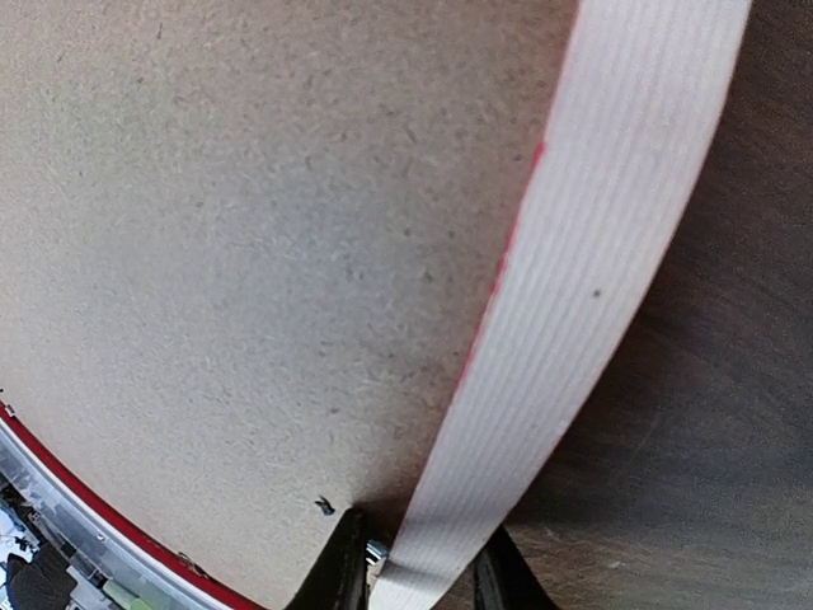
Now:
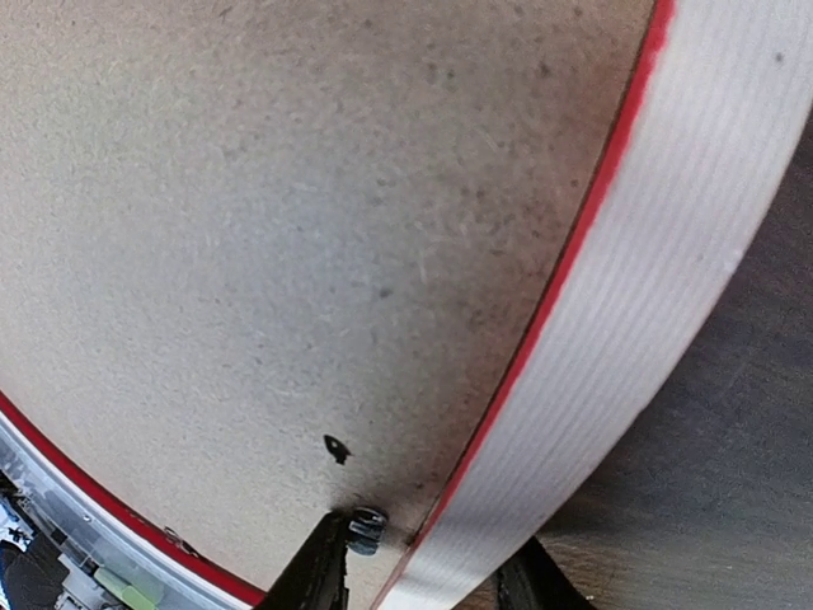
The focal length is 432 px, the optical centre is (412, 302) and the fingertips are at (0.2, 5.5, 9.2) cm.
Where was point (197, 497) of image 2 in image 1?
[207, 531]
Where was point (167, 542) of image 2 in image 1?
[180, 564]
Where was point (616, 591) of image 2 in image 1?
out of view
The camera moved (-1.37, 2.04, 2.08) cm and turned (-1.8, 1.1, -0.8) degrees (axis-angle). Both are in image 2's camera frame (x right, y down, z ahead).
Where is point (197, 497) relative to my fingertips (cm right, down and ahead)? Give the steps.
Same point in image 1: (207, 531)
Lens distortion: too large to triangulate
Depth by eye ≈ 12.8 cm
Right of the camera ≈ -7.6 cm
Down from the camera ≈ 6.9 cm
From the fingertips = (right, down, depth) − fingertips = (-7.6, 6.9, 12.8) − (0.2, 5.5, 9.2) = (-7.8, 1.4, 3.6) cm
Between the fingers? no
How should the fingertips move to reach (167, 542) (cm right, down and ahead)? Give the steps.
Same point in image 1: (180, 564)
Lens distortion: too large to triangulate
Depth by eye ≈ 17.3 cm
Right of the camera ≈ -12.6 cm
Down from the camera ≈ 12.3 cm
From the fingertips = (right, down, depth) − fingertips = (-12.6, 12.3, 17.3) − (0.2, 5.5, 9.2) = (-12.8, 6.8, 8.1) cm
Between the fingers? no
